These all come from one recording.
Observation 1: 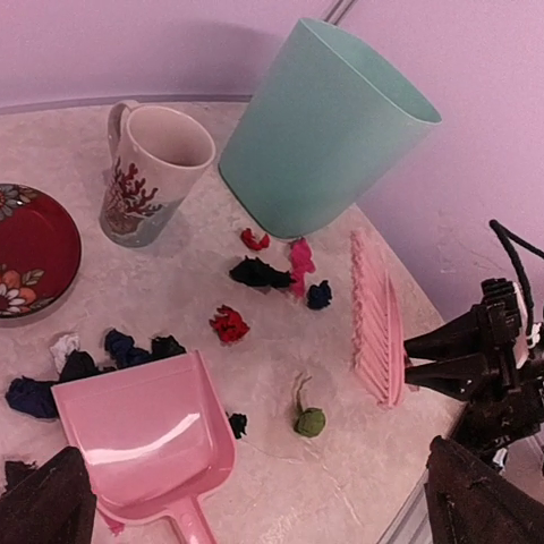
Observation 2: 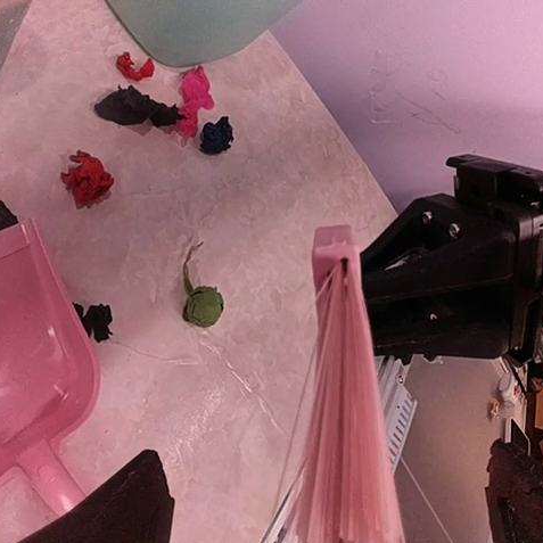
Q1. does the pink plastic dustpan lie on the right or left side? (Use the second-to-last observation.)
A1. left

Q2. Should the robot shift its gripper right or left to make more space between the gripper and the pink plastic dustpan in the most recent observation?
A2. right

